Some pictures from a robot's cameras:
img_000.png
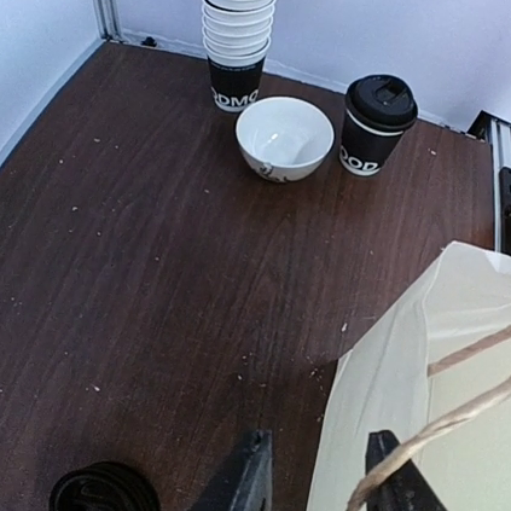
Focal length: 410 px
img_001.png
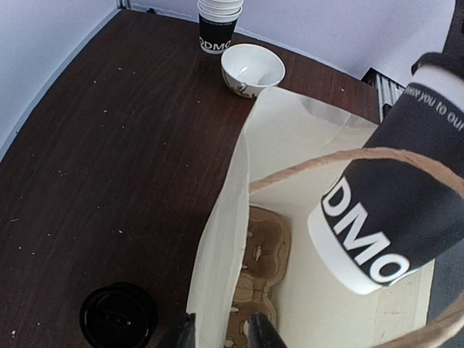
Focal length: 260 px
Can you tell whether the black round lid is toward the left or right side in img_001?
left
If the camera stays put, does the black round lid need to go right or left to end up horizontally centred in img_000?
left
